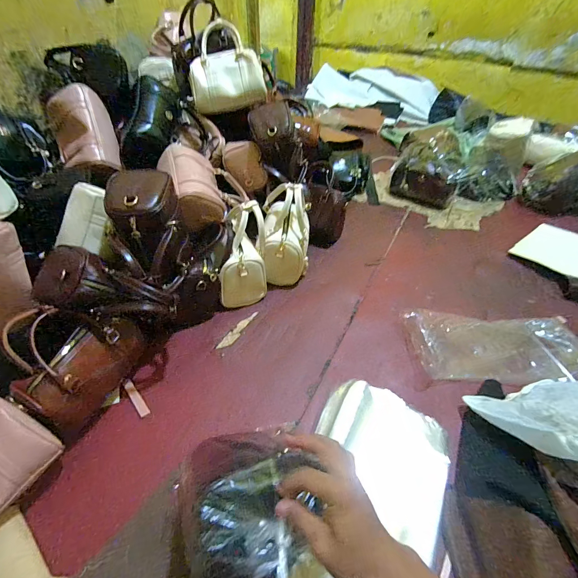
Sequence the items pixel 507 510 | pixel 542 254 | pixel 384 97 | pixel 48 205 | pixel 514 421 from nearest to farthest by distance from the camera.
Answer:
pixel 507 510
pixel 514 421
pixel 48 205
pixel 542 254
pixel 384 97

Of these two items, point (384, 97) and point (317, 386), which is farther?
point (384, 97)

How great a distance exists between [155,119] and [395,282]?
2.748 ft

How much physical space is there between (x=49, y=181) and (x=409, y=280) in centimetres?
103.4

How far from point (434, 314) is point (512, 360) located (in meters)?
0.200

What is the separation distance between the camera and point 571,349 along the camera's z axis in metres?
0.757

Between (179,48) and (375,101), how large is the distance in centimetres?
172.6

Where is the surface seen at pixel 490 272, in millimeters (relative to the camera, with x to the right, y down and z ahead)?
(636, -51, 1018)

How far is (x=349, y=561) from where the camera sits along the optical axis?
27.9cm

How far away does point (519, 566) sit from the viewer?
449 mm

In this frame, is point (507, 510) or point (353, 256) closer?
point (507, 510)

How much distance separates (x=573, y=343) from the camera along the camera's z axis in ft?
2.516

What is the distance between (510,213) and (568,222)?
198 mm

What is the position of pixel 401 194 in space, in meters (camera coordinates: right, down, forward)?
(0.473, -0.397, 1.344)

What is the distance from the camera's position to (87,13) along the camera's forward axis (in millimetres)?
1032

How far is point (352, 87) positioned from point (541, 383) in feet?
8.027

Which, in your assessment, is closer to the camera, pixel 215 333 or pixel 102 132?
pixel 215 333

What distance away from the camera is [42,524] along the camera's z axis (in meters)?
0.490

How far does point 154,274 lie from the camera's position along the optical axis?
0.617 m

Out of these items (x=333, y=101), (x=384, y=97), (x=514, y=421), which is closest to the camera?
(x=514, y=421)

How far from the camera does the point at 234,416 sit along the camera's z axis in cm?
61.6

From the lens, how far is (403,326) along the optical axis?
788 mm

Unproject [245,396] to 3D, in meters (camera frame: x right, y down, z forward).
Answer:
(-0.090, 0.220, 0.649)
